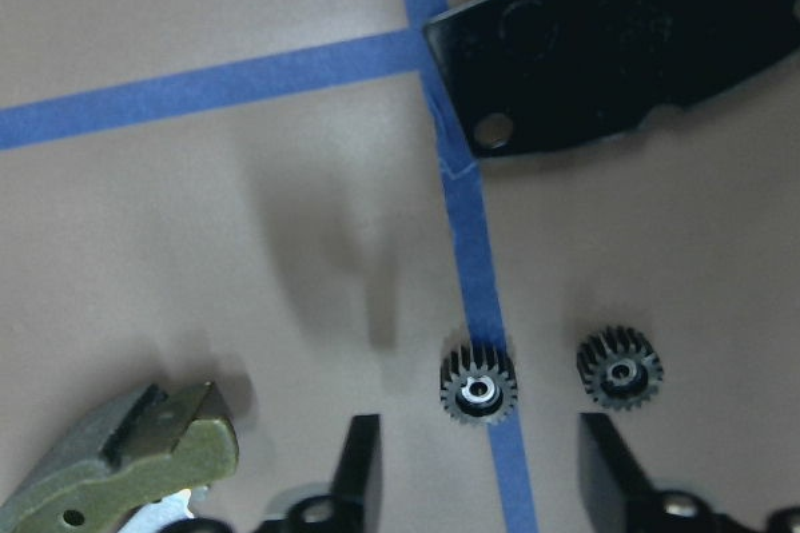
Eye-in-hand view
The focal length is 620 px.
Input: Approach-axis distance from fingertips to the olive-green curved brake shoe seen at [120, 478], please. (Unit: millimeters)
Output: 5 mm
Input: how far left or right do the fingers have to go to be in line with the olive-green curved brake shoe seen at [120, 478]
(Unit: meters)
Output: left 0.097 m
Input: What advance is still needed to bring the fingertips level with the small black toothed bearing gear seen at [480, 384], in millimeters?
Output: 16 mm
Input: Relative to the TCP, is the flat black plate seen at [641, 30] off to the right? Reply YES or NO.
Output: YES
